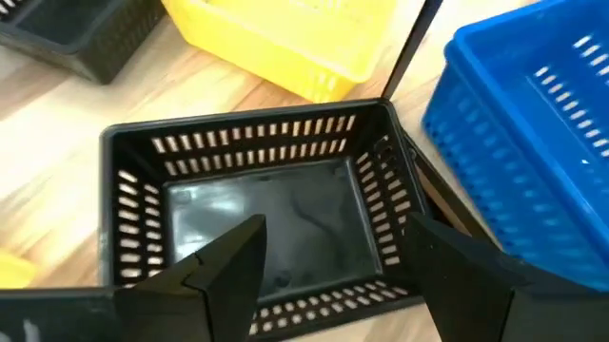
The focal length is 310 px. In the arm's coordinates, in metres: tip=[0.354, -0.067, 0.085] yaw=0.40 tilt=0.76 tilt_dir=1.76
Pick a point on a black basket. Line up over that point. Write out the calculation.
Black basket: pixel (68, 25)
Going straight down, the gripper lands at: (295, 259)
Error right in the image: about -0.173 m
Error up in the image: about 0.166 m
Image right, in the arm's axes = (cos(yaw), sin(yaw)) = (cos(0.40), sin(0.40)) = (0.921, 0.389)
Image up, in the arm's axes = (-sin(yaw), cos(yaw)) = (-0.389, 0.921)
Move = error right * image right + error up * image up = -0.173 * (0.921, 0.389) + 0.166 * (-0.389, 0.921) = (-0.224, 0.086) m
Target = tip + move = (0.354, -0.067) + (-0.224, 0.086) = (0.130, 0.019) m
Length of the move = sqrt((-0.224)^2 + 0.086^2) = 0.240 m
Lined up to begin with (within 0.02 m)? 0.240 >= 0.02, so no
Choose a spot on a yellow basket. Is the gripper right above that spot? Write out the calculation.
Yellow basket: pixel (282, 28)
Going straight down, the gripper lands at: (295, 259)
Error right in the image: about -0.015 m
Error up in the image: about 0.188 m
Image right, in the arm's axes = (cos(yaw), sin(yaw)) = (cos(0.40), sin(0.40)) = (0.921, 0.389)
Image up, in the arm's axes = (-sin(yaw), cos(yaw)) = (-0.389, 0.921)
Move = error right * image right + error up * image up = -0.015 * (0.921, 0.389) + 0.188 * (-0.389, 0.921) = (-0.087, 0.167) m
Target = tip + move = (0.354, -0.067) + (-0.087, 0.167) = (0.267, 0.100) m
Length of the move = sqrt((-0.087)^2 + 0.167^2) = 0.188 m
Lined up (within 0.02 m)? 0.188 >= 0.02, so no
